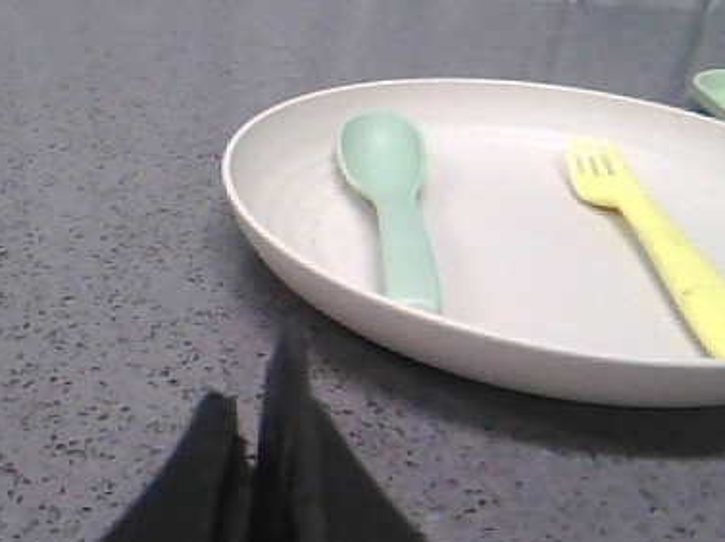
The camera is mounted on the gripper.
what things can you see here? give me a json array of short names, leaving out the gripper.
["plate", "spoon", "fork", "green item cut off at the right edge", "speckled surface"]
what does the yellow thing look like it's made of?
it looks like it's made of plastic.
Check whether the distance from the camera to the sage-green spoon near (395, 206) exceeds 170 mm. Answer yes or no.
Yes.
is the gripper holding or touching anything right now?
no, it doesn't look like the gripper is holding anything.
